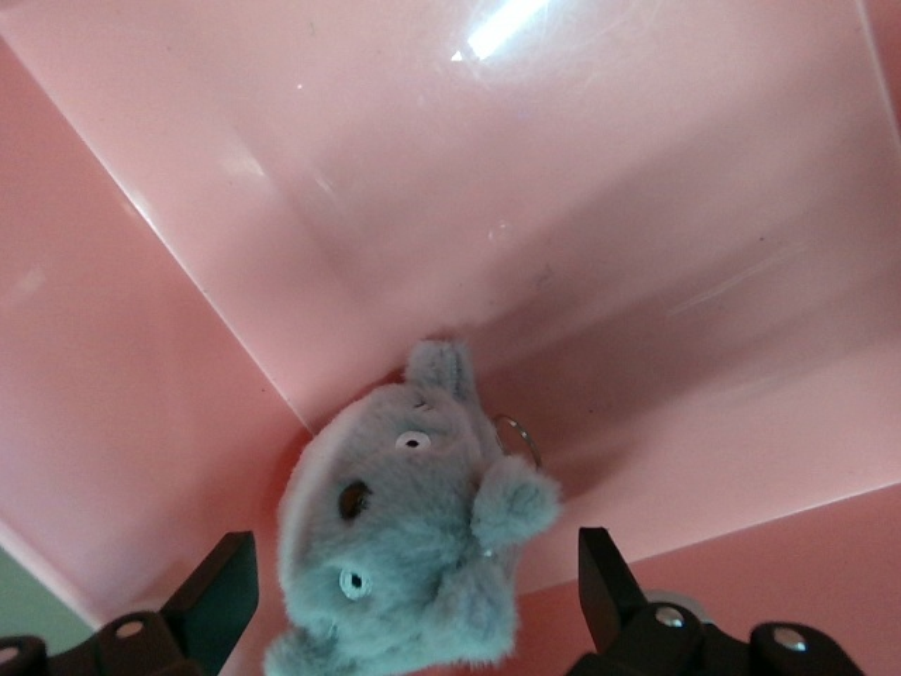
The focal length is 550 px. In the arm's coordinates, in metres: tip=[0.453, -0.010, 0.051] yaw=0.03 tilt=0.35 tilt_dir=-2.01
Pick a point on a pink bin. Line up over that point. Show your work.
Pink bin: at (662, 211)
Spot straight below the gripper: (418, 538)
Gap right in the picture ≈ 0.069 m
Gap up in the picture ≈ 0.088 m
Picture right, in the arm's axes = (cos(yaw), sin(yaw)) = (cos(0.03), sin(0.03)) = (1.000, 0.030)
Picture up, in the arm's axes = (-sin(yaw), cos(yaw)) = (-0.030, 1.000)
Move = gap right * picture right + gap up * picture up = 0.069 * (1.000, 0.030) + 0.088 * (-0.030, 1.000) = (0.066, 0.090) m
Target = tip + move = (0.453, -0.010) + (0.066, 0.090) = (0.519, 0.080) m
Length of the move = sqrt(0.066^2 + 0.090^2) = 0.112 m
Already lined up (within 0.02 m)? 0.112 >= 0.02, so no
